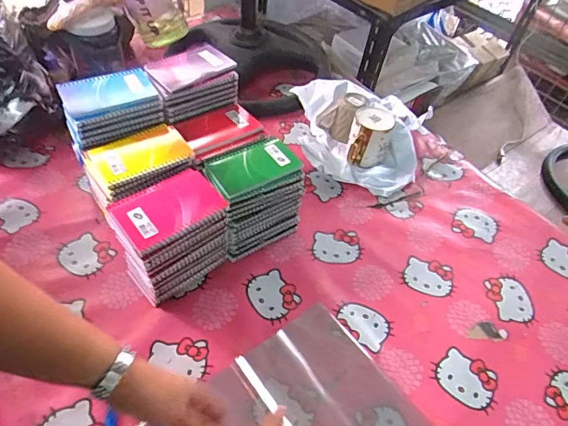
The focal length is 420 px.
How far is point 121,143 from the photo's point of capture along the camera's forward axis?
25.02 inches

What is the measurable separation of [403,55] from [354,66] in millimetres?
162

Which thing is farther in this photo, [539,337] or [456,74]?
[456,74]

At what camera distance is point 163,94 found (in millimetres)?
673

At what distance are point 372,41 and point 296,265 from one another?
0.613m

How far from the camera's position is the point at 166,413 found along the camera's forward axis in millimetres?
422

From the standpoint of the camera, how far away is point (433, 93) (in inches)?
48.93

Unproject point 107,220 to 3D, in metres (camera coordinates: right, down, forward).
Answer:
(-0.301, 0.013, 0.724)

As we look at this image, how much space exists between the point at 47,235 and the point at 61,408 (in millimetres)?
288

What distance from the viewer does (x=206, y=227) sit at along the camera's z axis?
57.9 cm

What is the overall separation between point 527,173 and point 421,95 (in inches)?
18.37

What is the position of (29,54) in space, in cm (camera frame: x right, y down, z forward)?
(-45.8, -28.5, 76.2)

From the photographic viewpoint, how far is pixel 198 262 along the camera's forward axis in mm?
633

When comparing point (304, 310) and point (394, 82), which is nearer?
point (304, 310)

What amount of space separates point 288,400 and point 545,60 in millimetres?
1697

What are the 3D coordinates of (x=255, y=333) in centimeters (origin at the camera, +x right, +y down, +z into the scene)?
(-4.2, 17.5, 61.9)

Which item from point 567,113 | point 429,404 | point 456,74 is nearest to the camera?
point 429,404

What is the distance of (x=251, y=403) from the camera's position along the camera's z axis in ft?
1.816

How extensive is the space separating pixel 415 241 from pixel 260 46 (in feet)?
1.886

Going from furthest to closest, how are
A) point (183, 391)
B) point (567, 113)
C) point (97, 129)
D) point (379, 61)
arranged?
point (567, 113), point (379, 61), point (97, 129), point (183, 391)

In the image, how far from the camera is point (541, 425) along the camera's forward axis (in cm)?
56.0

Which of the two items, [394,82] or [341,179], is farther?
[394,82]

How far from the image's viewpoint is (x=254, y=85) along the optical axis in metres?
1.000
